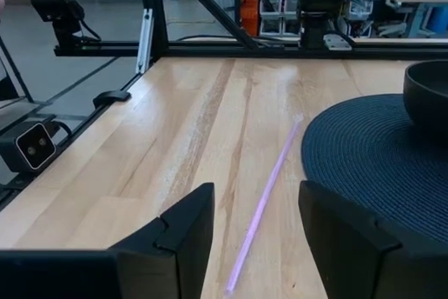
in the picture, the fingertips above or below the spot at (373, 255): above
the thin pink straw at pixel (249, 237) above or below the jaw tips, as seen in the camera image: below
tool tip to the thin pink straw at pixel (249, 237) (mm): 155
